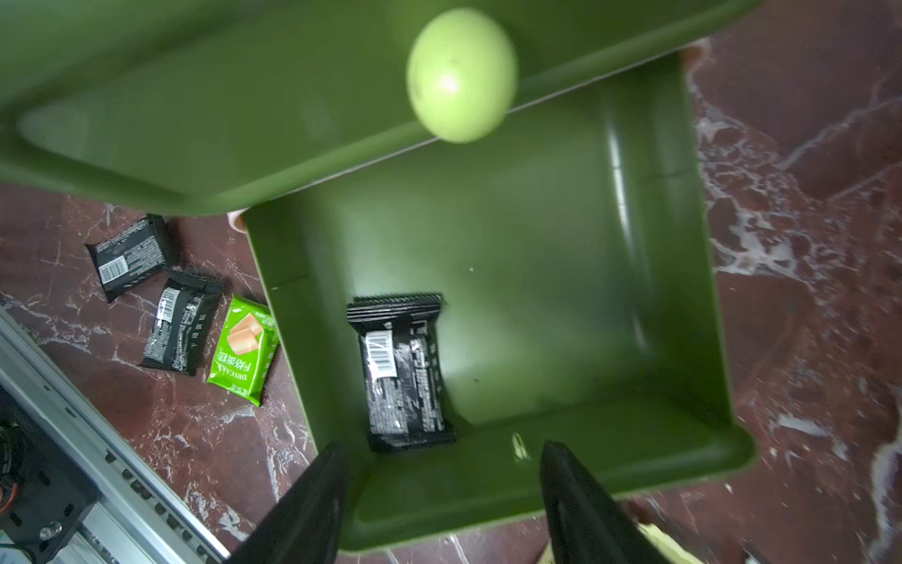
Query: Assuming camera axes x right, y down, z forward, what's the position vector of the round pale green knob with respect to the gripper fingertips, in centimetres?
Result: (0.3, -9.0, -3.3)
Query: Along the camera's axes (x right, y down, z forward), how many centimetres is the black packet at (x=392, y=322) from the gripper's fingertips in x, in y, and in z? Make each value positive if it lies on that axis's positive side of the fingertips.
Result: (-2.9, -2.7, 8.6)
